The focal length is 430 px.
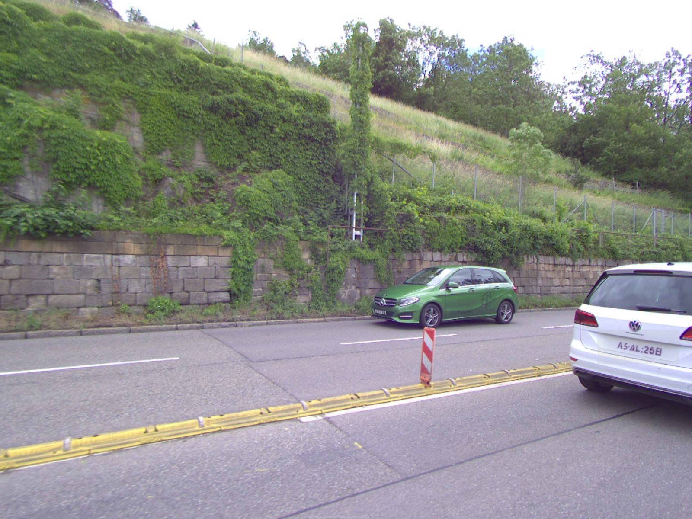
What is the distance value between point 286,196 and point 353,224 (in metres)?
2.37

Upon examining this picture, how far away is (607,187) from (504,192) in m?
17.5

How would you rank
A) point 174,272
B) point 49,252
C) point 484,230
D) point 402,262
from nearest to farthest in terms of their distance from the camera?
point 49,252, point 174,272, point 402,262, point 484,230

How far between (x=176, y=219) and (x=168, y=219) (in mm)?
579

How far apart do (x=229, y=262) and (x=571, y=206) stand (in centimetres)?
1761

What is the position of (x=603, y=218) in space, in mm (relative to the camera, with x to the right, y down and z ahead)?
(15229, -2350, 25553)

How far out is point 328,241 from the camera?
42.8ft

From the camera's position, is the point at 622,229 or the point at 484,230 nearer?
the point at 484,230

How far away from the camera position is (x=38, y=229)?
29.0ft

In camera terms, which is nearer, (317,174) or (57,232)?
(57,232)

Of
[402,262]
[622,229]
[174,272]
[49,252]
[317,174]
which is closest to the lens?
[49,252]

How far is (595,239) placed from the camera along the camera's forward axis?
19724 millimetres

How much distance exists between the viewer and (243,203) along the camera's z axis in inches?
470

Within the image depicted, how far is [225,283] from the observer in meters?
10.8

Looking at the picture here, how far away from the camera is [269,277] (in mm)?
11994

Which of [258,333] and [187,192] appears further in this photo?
[187,192]

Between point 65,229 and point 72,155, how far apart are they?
5.79ft

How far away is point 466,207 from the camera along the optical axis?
15.5 meters

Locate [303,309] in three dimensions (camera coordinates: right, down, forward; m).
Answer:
(-1.15, 1.31, 11.60)

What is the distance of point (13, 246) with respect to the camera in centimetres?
867

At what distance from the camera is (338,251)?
12.7 metres

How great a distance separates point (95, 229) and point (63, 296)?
1.58 meters

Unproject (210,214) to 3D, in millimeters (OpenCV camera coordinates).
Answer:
(-3623, -1163, 11333)
